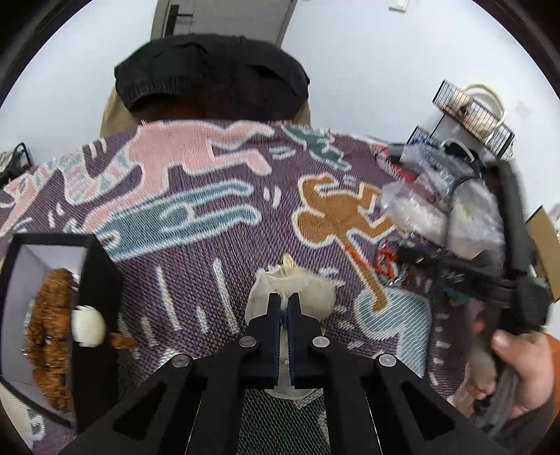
What's the distance from my viewpoint to point (169, 105)? Use mm. Number only.
335
Need depth of point (340, 358) from the camera. Use mm. Number only.
70
What distance separates point (350, 218) from point (152, 258)? Use mm. Number only.
217
